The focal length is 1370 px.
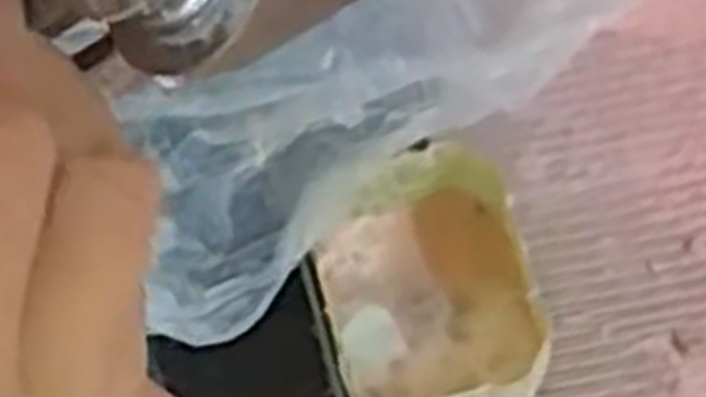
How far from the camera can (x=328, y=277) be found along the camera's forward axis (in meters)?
0.524

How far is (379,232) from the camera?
52.8 cm

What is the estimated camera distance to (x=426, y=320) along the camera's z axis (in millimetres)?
512

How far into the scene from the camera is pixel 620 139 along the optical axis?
55.5 cm

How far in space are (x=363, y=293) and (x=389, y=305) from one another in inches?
0.43

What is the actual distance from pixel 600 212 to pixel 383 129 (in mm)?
113

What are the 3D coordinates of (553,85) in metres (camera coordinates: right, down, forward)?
(0.082, -0.046, 0.562)

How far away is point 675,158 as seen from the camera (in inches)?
21.67

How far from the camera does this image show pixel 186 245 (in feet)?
1.576

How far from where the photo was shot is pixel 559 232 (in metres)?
0.543

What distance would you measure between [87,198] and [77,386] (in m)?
0.029

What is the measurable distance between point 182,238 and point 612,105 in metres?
0.191

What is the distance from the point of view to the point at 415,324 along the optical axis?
1.681ft

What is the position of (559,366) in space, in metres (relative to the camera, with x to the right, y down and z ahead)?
(0.079, 0.064, 0.521)

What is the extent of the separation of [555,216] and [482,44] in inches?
2.91

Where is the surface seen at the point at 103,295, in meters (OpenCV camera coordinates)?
(-0.036, 0.014, 0.199)

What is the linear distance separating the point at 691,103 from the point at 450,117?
119 mm

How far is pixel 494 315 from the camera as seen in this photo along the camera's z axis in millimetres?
511
